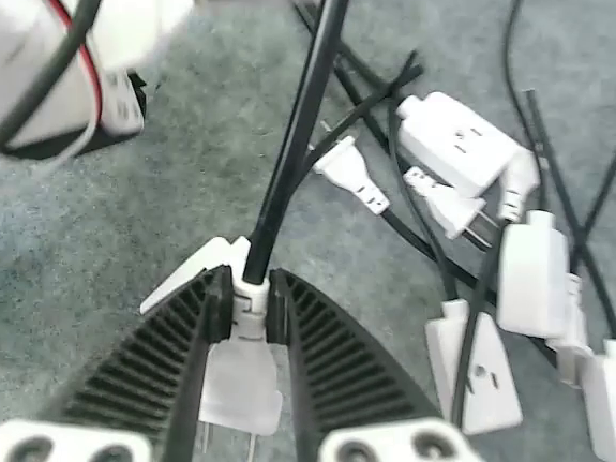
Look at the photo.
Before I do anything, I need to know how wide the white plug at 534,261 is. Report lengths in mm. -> 31 millimeters.
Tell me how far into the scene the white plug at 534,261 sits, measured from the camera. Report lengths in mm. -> 222 millimeters.
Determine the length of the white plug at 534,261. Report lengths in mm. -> 58 millimeters.
